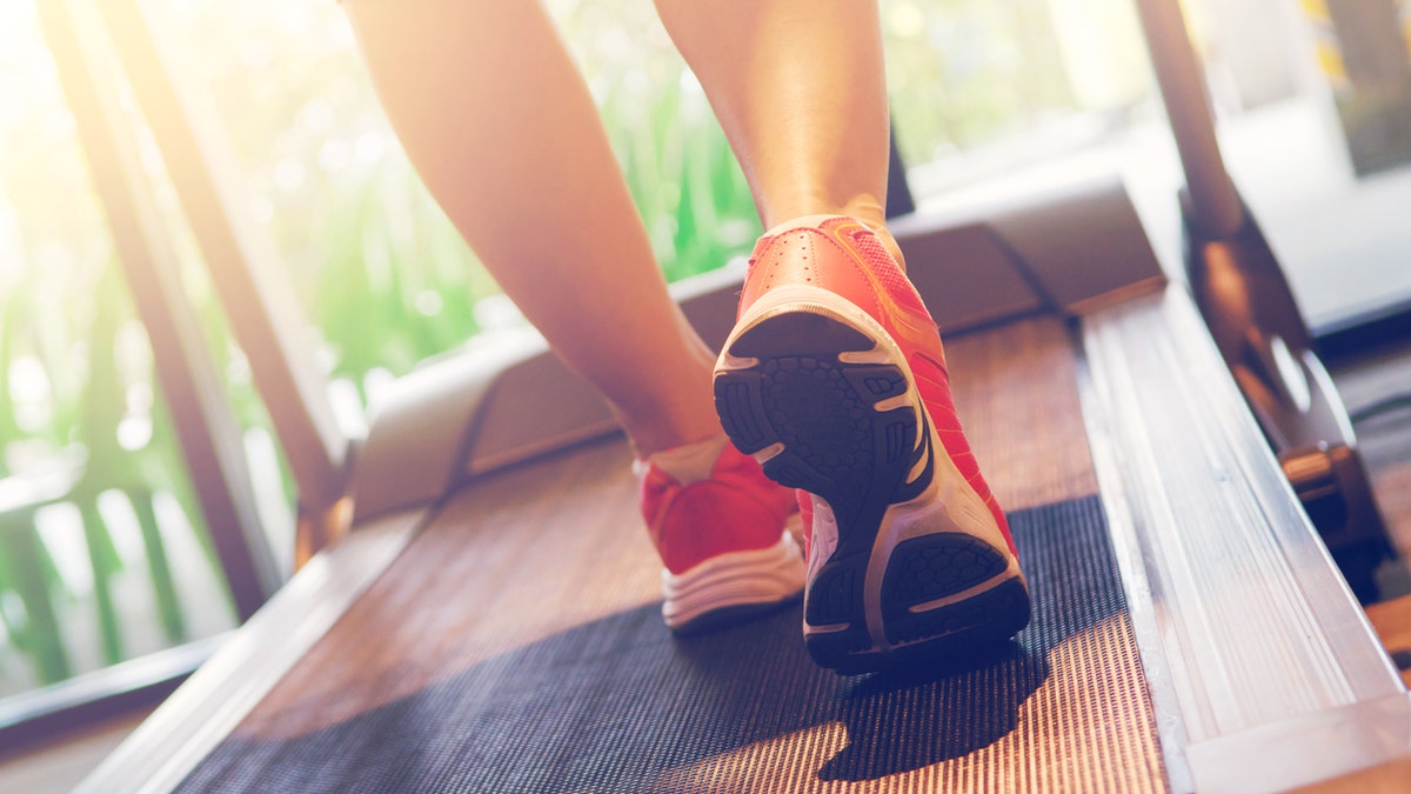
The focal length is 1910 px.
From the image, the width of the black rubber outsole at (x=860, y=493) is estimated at 9 cm.
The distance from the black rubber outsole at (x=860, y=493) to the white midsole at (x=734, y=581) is 25 cm.
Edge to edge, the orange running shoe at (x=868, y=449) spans 9 cm.
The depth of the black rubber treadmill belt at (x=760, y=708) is 101 cm.
